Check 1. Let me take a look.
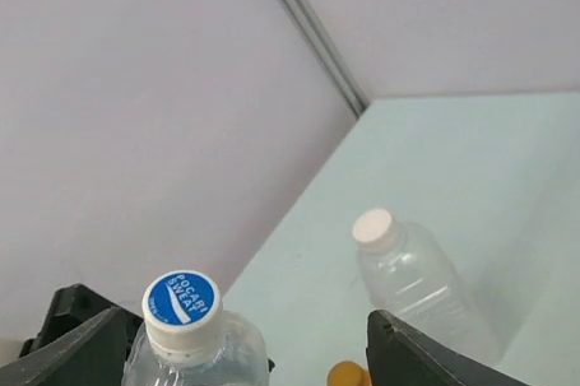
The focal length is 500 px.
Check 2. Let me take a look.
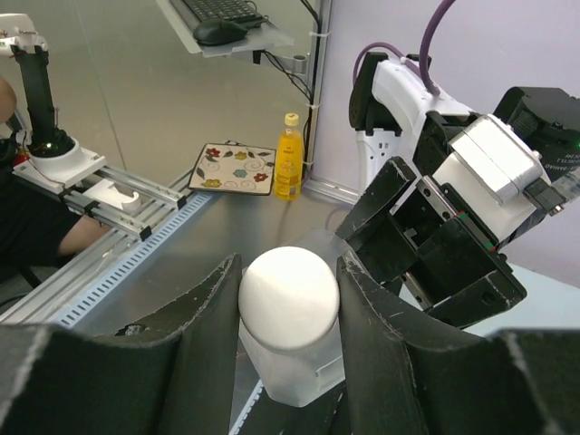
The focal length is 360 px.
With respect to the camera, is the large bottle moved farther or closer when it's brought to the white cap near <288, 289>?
Closer
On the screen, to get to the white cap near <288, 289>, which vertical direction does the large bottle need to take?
Down
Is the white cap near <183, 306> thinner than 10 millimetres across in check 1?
No
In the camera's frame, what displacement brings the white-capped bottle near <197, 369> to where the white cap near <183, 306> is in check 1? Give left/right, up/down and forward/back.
Left 4 millimetres / up 28 millimetres / back 14 millimetres
